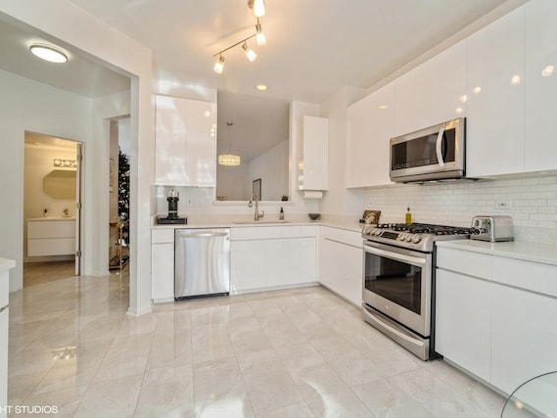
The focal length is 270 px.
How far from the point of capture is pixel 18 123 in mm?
3742

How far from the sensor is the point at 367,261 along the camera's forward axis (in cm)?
263

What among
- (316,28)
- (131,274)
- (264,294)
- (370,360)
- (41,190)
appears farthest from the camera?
(41,190)

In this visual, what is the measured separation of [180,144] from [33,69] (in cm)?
201

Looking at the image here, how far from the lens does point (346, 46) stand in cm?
270

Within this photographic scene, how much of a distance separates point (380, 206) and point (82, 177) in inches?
178

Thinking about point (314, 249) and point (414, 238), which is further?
point (314, 249)

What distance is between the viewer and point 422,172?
2323 mm

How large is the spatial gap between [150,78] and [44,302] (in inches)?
109

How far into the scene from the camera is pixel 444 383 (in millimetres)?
1703

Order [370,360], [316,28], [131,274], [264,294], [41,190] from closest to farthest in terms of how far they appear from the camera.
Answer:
1. [370,360]
2. [316,28]
3. [131,274]
4. [264,294]
5. [41,190]

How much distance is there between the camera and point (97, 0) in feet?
7.31

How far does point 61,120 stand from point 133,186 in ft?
7.67

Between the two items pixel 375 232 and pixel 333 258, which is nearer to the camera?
pixel 375 232

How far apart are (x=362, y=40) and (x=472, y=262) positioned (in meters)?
2.20

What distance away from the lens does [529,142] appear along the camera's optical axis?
1615mm

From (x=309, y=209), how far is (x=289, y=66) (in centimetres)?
209

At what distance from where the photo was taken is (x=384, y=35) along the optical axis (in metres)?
2.49

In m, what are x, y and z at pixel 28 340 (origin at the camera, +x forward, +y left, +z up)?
(2.36, 2.06, -1.09)

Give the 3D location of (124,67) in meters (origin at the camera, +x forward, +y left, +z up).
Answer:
(2.71, 1.48, 1.38)

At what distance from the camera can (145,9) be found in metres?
2.31

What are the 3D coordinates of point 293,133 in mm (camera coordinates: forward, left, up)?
(4224, -240, 1173)

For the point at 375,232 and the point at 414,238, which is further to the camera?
the point at 375,232
